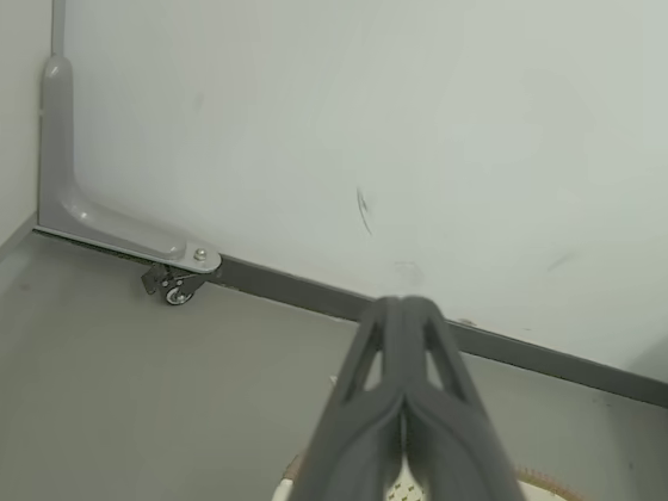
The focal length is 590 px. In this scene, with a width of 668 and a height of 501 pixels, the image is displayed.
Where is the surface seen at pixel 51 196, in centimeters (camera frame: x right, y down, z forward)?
(-29.3, -5.7, 66.0)

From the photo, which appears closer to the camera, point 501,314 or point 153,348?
point 153,348

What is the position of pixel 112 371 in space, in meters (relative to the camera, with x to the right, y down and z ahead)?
(-0.225, 0.126, 0.646)

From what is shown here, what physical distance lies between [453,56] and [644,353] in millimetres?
509

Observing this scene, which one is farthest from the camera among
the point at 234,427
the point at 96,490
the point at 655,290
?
the point at 655,290

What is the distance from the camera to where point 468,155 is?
2.085 feet

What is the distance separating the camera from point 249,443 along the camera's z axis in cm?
62.3

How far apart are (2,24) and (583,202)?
58.8 cm

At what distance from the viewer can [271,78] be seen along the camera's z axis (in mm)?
613

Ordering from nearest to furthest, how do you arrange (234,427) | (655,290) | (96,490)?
(96,490) < (234,427) < (655,290)

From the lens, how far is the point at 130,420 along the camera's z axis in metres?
0.610

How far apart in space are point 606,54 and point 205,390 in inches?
21.33

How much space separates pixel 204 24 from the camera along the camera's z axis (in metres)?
0.589

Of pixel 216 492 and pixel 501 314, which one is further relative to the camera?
pixel 501 314

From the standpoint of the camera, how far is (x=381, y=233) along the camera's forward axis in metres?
0.713

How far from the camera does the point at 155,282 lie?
705 millimetres

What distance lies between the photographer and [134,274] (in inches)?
29.75

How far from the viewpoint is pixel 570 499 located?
0.483 meters

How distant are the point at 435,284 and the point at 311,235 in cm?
17.1

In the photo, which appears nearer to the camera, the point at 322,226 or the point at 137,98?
the point at 137,98

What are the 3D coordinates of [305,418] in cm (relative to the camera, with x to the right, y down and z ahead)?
(-2.8, 18.5, 66.2)

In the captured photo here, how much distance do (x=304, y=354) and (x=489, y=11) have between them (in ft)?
1.450

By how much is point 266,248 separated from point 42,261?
0.257 m
